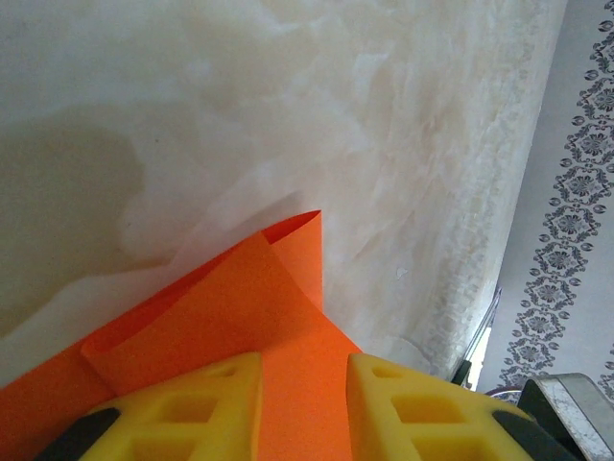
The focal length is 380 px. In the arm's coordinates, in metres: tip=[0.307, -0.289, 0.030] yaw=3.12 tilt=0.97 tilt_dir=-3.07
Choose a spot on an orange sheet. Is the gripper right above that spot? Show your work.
Orange sheet: pixel (254, 298)
Spot straight below the gripper: (280, 360)
Error right in the picture ≈ -0.005 m
Error up in the picture ≈ 0.020 m
Picture right, in the arm's axes = (cos(yaw), sin(yaw)) = (cos(3.12), sin(3.12)) = (-1.000, 0.022)
Picture up, in the arm's axes = (-sin(yaw), cos(yaw)) = (-0.022, -1.000)
Move = error right × picture right + error up × picture up = -0.005 × (-1.000, 0.022) + 0.020 × (-0.022, -1.000) = (0.005, -0.020) m
Target = tip + move = (0.307, -0.289) + (0.005, -0.020) = (0.312, -0.309) m
Distance to move = √(0.005² + (-0.020)²) = 0.021 m
Lined up (within 0.02 m)? 0.021 ≥ 0.02, so no
